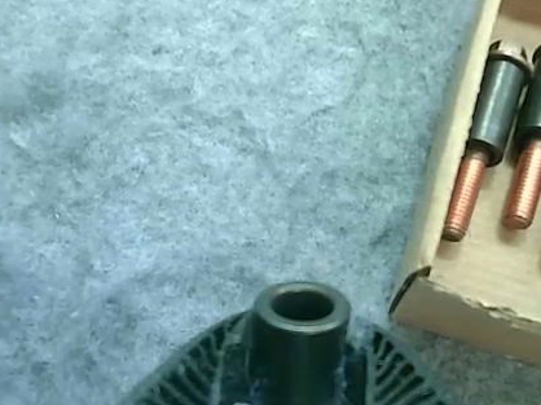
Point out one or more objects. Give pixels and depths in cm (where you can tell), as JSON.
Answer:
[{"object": "box", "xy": [471, 155]}, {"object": "black sleeve", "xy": [297, 375], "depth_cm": 11.1}]

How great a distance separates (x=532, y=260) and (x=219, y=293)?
0.335ft

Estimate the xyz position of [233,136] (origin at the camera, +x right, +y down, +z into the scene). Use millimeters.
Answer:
(-13, -23, 209)

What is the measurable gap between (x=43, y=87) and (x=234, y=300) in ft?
0.347

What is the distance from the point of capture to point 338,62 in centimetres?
22.1

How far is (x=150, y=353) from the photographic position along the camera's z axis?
0.179 m

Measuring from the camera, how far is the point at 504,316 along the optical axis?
0.132m

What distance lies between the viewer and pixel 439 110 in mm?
211

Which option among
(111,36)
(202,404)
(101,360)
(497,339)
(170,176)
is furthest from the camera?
(111,36)

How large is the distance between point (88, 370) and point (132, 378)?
0.013 m

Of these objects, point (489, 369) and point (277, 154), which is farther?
point (277, 154)

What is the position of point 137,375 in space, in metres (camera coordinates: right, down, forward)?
(-0.039, 0.051, 0.177)

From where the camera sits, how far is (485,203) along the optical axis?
0.632 feet

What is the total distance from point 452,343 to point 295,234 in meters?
0.061

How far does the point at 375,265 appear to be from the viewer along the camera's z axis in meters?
0.187

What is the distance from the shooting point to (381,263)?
0.188 meters

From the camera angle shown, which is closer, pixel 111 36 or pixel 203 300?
pixel 203 300

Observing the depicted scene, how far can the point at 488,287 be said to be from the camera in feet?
0.593
